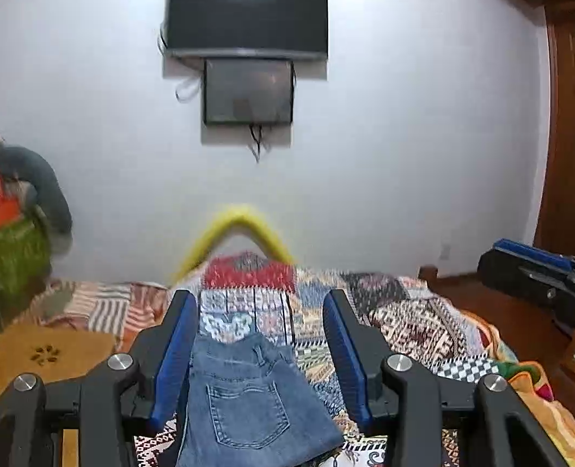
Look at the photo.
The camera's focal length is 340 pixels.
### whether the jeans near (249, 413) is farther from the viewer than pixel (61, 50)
no

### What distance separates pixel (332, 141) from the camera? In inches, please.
It's about 60.9 inches away.

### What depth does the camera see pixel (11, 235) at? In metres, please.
That's 1.017 metres.

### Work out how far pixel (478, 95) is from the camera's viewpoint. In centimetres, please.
162.3 centimetres or so.

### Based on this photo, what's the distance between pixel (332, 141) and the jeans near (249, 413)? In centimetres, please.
I get 133.9 centimetres.

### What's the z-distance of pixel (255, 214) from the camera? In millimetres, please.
It's roughly 1591 millimetres from the lens.

